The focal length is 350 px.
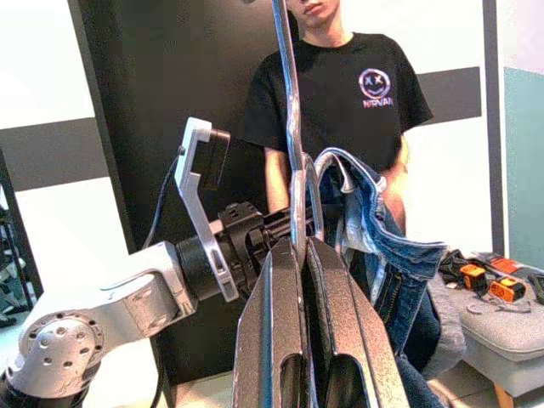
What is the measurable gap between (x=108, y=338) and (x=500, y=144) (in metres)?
1.56

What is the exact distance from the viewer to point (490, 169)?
4.496ft

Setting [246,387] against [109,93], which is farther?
[109,93]

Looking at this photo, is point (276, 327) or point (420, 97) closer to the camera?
point (276, 327)

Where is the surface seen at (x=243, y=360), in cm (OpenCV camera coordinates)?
(-0.5, 3.0, 6.5)

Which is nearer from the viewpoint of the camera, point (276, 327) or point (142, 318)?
point (276, 327)

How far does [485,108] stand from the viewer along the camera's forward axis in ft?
4.37

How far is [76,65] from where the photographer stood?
3.570ft

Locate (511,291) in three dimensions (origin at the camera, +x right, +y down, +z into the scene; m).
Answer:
(0.751, 0.288, 1.067)

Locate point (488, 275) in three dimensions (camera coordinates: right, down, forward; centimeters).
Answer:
(75.9, 26.6, 119.1)

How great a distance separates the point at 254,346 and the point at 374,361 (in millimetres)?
23

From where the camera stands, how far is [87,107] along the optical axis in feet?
3.66

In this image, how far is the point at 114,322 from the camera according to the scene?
0.23 m

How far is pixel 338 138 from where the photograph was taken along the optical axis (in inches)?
35.90

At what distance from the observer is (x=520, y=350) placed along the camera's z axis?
934 mm

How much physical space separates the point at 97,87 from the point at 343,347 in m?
1.22

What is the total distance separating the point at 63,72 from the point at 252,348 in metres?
1.28

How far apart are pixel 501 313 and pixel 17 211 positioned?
1558 millimetres

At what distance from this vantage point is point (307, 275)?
0.09m

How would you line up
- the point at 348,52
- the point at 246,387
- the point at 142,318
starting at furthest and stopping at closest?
the point at 348,52 > the point at 142,318 > the point at 246,387

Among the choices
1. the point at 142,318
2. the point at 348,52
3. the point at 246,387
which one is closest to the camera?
the point at 246,387

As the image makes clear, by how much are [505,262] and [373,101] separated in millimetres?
855

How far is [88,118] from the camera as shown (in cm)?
111.9
